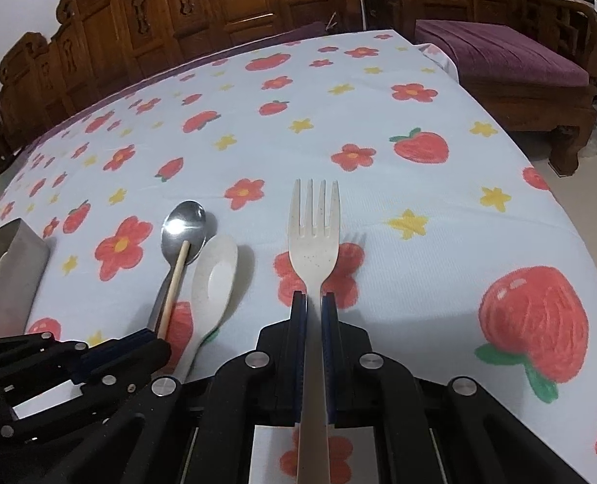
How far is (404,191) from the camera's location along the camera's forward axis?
0.674 feet

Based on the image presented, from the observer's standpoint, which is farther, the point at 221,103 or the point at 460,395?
the point at 221,103

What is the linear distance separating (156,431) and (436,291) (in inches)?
5.98

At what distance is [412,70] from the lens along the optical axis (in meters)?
0.329

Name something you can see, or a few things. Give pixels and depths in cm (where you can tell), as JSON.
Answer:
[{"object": "fork", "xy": [314, 241], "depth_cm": 14.4}, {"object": "tray", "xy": [19, 270]}, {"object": "chopstick", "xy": [174, 285], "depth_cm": 19.3}]

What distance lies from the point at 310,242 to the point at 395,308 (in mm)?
61

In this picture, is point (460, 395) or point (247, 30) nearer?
point (460, 395)

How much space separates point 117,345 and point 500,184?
277mm

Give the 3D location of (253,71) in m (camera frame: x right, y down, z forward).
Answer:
(-0.076, -0.274, 0.425)

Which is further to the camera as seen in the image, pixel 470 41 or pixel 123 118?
pixel 470 41

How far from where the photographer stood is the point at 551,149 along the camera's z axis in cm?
75.3

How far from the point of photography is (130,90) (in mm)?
997

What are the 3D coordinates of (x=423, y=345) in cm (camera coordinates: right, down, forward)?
(6.4, 5.5, 14.0)

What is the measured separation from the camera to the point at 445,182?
0.662ft

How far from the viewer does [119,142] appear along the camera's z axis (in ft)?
1.252

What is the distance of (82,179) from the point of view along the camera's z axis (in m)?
0.346

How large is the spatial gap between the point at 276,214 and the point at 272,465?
16.4 cm

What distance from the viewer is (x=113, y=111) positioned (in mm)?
512
